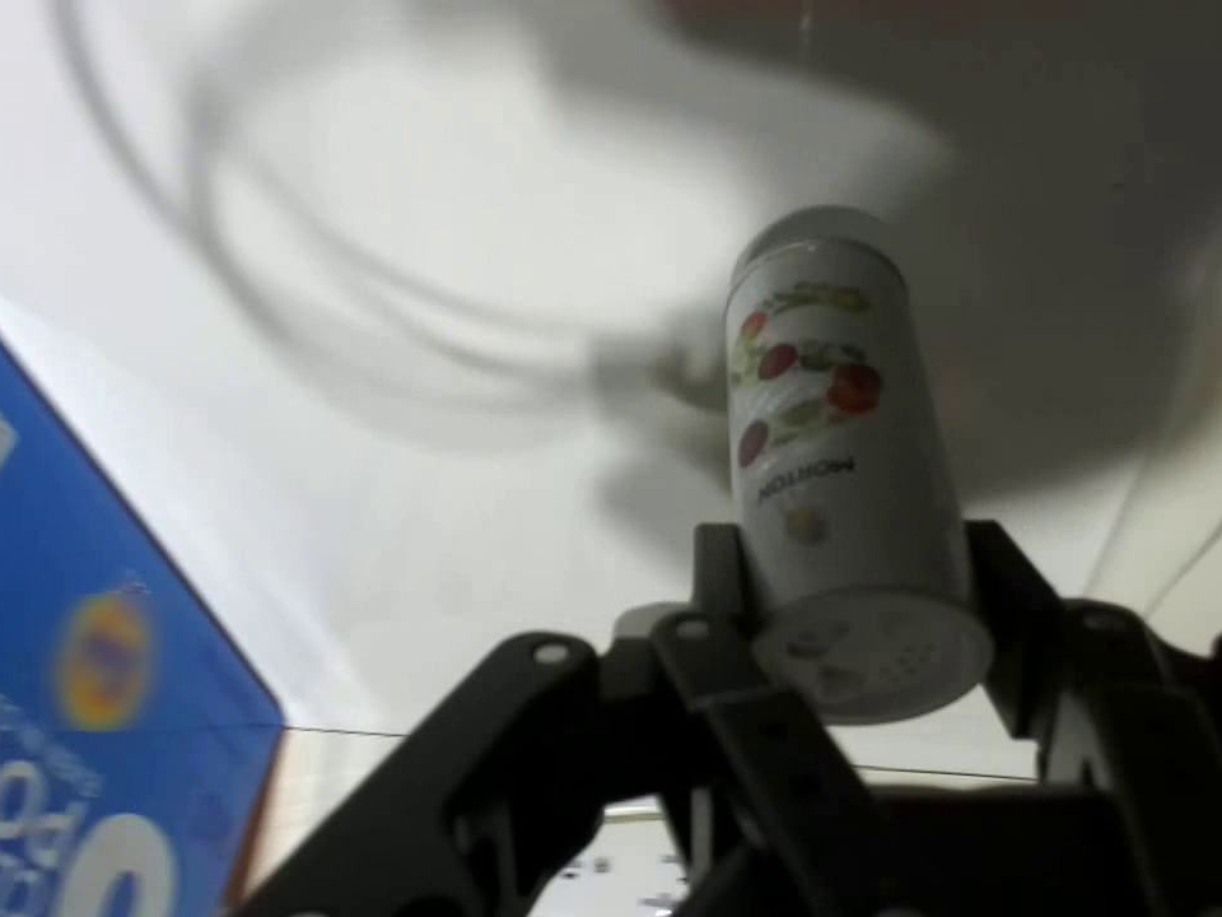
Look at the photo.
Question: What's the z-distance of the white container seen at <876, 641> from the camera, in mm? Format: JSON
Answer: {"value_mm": 144}

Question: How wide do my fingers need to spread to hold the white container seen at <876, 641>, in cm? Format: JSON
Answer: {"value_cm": 3.7}

